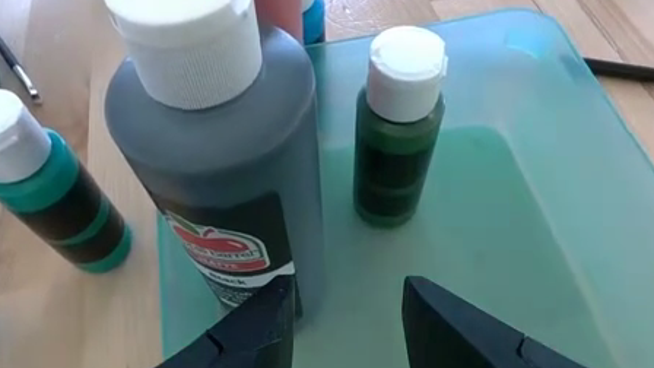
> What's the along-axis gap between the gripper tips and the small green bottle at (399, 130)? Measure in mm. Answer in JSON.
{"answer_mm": 81}
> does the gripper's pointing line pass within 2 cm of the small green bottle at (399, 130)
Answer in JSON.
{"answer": false}
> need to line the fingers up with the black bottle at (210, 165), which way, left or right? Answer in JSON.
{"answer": "left"}
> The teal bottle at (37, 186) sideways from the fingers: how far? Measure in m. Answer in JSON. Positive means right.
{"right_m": -0.110}
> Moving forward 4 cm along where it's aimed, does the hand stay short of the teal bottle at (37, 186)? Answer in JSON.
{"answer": true}
